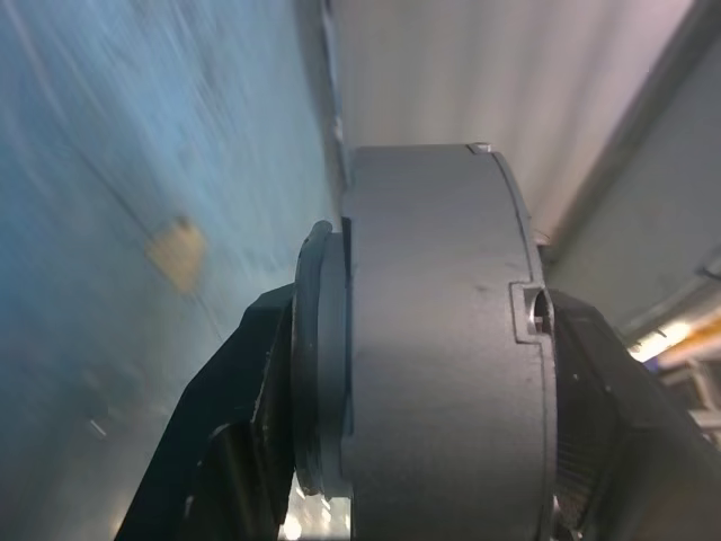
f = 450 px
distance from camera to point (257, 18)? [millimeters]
250 millimeters.
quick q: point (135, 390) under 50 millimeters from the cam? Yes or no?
No.
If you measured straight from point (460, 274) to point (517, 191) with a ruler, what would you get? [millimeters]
23 millimeters.
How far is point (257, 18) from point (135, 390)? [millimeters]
225 millimeters.
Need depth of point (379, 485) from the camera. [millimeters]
62 millimeters.
